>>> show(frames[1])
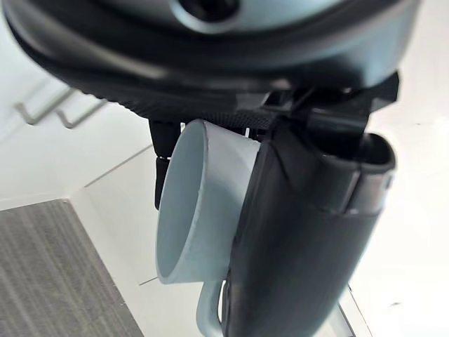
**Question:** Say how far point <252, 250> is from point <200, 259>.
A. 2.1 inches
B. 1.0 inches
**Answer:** B

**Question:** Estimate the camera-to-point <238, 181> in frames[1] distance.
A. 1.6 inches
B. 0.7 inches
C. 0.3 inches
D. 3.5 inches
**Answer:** D

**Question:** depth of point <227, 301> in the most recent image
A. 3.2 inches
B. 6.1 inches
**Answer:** A

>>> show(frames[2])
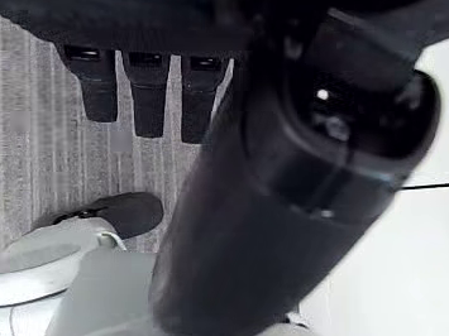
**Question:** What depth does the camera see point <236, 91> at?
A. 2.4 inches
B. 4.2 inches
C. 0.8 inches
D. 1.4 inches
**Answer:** A

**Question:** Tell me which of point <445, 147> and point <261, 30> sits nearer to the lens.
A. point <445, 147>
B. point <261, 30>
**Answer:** B

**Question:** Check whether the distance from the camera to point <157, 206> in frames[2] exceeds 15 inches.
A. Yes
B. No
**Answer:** A

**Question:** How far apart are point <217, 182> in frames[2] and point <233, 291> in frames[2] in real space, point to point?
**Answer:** 1.0 inches

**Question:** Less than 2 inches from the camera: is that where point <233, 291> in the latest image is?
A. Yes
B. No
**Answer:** B

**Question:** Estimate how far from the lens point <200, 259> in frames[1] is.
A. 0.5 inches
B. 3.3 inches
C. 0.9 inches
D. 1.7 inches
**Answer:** B

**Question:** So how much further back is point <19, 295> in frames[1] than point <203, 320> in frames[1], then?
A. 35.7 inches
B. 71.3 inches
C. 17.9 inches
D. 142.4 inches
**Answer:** C

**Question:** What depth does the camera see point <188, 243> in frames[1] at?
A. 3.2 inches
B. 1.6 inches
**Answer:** A

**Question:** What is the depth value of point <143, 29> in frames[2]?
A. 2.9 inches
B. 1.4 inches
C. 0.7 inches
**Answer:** A

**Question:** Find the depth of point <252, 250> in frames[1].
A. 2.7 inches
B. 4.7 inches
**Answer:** A

